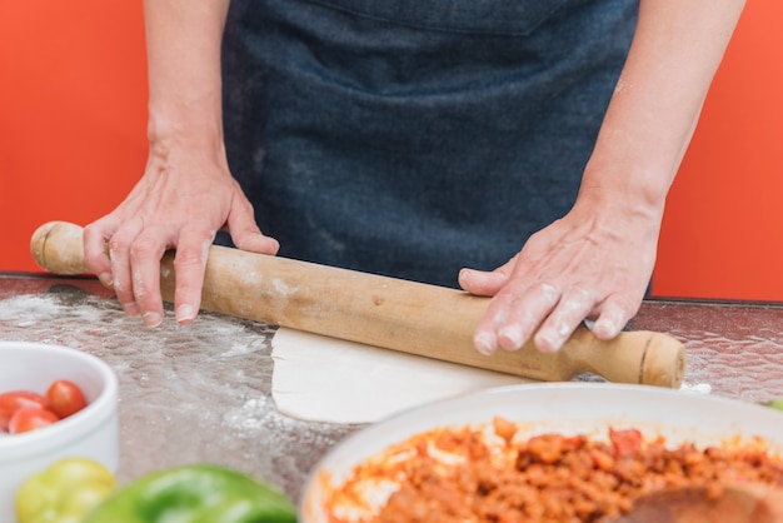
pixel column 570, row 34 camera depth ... 106.3 centimetres
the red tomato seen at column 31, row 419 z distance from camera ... 72.1 centimetres
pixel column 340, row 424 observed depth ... 82.0 centimetres
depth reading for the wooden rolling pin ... 89.6 centimetres
